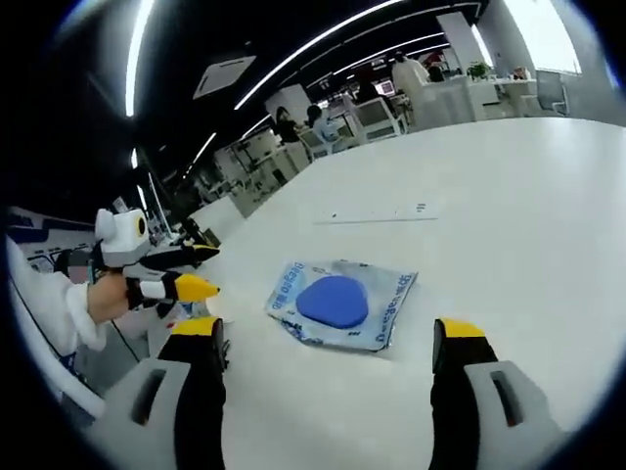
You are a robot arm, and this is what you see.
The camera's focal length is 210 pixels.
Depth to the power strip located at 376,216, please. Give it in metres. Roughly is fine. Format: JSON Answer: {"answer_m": 0.40}
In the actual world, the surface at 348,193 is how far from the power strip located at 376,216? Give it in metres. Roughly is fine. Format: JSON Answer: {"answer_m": 0.18}
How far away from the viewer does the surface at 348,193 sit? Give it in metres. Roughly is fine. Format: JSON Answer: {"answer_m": 0.55}
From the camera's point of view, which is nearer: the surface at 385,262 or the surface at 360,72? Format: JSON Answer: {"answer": "surface at 385,262"}
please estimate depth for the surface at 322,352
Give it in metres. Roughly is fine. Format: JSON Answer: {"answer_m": 0.22}
